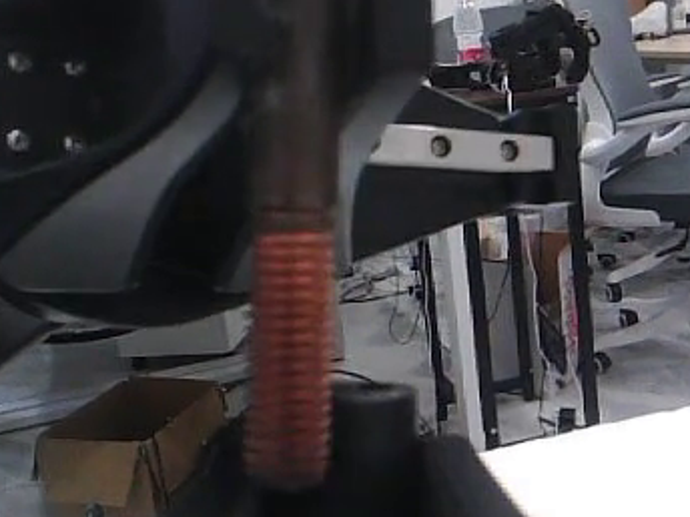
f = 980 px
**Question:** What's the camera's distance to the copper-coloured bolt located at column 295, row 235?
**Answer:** ~10 cm

